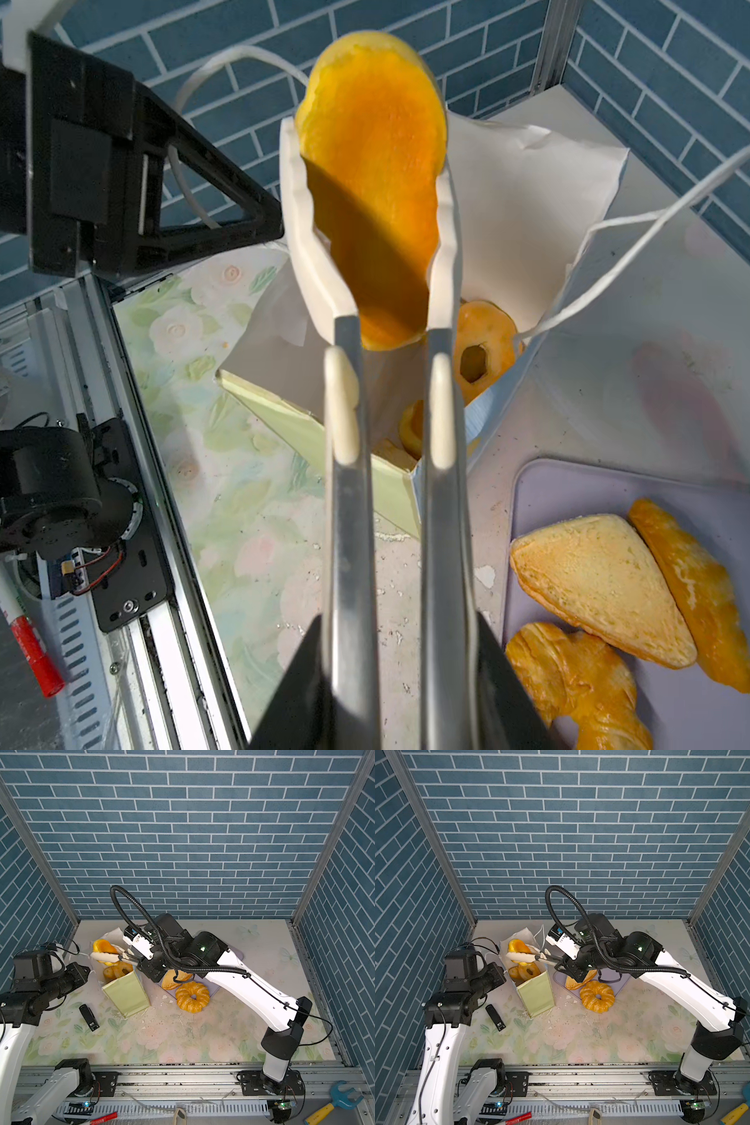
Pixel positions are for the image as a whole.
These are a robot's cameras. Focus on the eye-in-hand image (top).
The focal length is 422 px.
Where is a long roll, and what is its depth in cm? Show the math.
Position in the image: (690, 584)
Edges: (676, 605), (730, 579)
Apparent span = √((730 - 676)² + (605 - 579)²) = 60 px
Actual span ≈ 4.6 cm
Distance from the camera = focal length × actual span / apparent span = 422 × 4.6 / 60 = 32.4 cm
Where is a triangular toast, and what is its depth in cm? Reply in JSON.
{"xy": [600, 578], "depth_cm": 35.7}
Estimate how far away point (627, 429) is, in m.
0.45
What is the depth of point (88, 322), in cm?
53.7
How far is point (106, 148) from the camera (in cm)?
13.6
